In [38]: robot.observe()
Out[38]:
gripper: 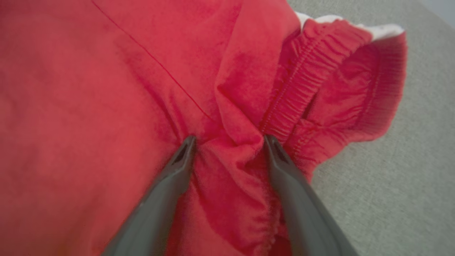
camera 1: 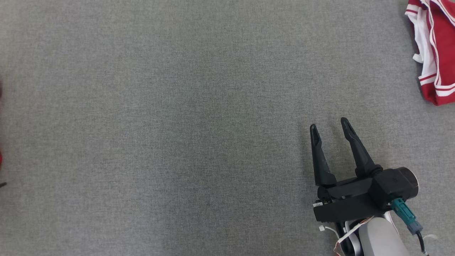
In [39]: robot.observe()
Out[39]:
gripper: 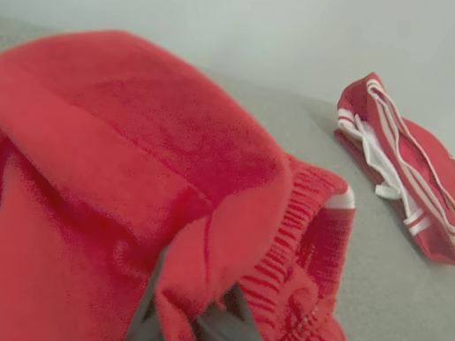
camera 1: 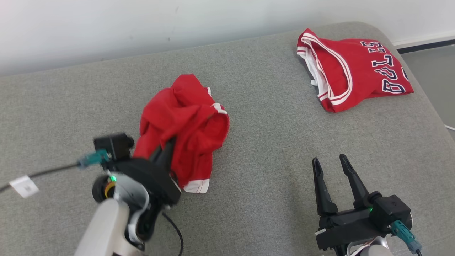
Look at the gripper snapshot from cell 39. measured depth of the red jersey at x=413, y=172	397 millimeters.
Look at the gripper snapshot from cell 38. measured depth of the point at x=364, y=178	88 millimeters.
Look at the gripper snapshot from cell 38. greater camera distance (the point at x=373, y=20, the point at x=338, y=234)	The point at x=373, y=20.
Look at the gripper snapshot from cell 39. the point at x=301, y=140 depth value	389 millimeters.
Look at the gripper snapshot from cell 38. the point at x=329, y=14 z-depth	109 millimeters.
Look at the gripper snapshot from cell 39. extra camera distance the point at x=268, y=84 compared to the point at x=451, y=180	195 millimeters.
